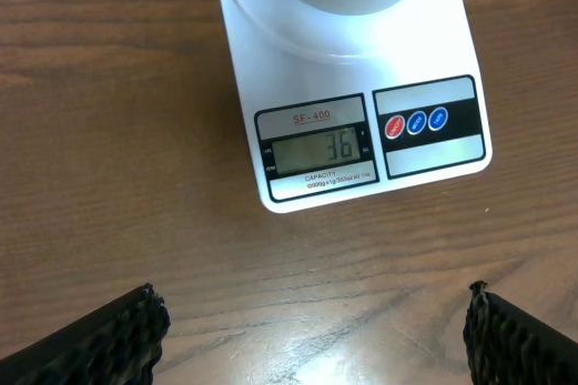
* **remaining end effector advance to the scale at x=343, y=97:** 0.149m
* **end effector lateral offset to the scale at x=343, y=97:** Right: 0.015m
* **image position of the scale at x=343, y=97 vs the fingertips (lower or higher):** Higher
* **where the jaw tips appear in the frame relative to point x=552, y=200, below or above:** Below
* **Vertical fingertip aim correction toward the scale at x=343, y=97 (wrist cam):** Up
